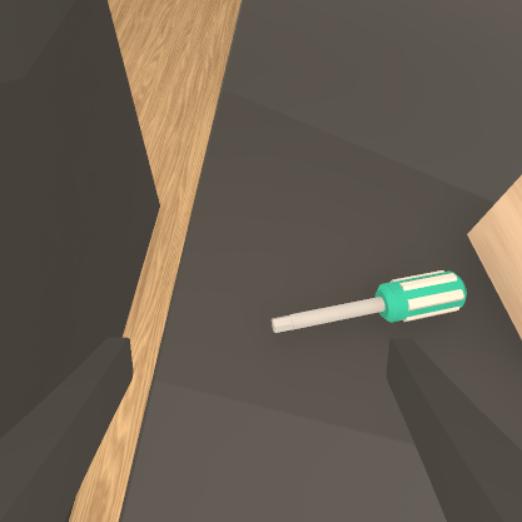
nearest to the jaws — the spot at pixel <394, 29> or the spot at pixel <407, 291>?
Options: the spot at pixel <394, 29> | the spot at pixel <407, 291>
the spot at pixel <407, 291>
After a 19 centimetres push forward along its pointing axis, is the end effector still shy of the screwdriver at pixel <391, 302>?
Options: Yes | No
No
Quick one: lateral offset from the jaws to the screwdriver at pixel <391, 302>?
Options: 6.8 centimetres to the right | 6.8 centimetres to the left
6.8 centimetres to the right
